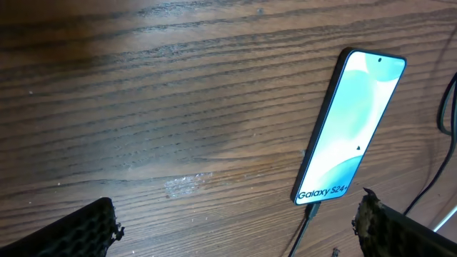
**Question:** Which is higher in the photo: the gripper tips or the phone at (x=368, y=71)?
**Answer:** The phone at (x=368, y=71).

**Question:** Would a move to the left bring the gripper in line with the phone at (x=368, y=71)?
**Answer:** No.

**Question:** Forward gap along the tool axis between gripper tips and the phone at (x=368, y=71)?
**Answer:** 0.121m.

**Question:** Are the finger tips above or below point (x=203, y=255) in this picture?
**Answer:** Above.

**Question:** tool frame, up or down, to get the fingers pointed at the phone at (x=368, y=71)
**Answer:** Up.

